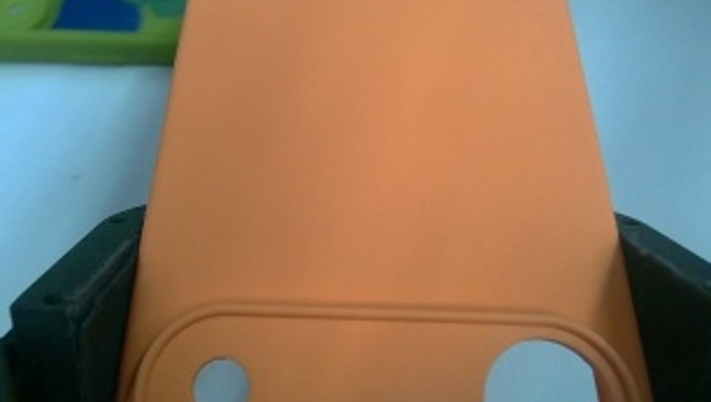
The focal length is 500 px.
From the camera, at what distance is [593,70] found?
0.19 m

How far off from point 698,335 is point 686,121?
0.16 metres

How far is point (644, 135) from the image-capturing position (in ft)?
0.61

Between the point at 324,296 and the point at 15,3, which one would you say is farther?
the point at 15,3

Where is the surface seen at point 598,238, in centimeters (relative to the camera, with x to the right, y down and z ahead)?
(3.4, 0.5, 7.3)

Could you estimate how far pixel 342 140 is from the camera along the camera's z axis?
7.6cm

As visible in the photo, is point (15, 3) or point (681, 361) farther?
point (15, 3)

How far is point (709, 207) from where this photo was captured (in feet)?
0.59

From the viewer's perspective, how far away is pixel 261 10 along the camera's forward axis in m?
0.09

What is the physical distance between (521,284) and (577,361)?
102mm

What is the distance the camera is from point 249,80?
8.0 cm

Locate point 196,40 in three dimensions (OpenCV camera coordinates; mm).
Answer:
(-27, -28, 84)

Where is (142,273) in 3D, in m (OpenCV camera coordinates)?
(-0.031, 0.010, 0.071)

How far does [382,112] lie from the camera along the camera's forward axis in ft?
0.26

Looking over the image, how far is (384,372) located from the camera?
2.56 inches

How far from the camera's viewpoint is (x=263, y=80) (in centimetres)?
8.0

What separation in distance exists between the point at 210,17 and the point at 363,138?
36mm

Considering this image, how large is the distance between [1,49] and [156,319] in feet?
0.47

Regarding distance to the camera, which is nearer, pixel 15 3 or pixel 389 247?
pixel 389 247

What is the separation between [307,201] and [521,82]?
0.131 ft

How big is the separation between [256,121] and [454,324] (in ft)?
0.14
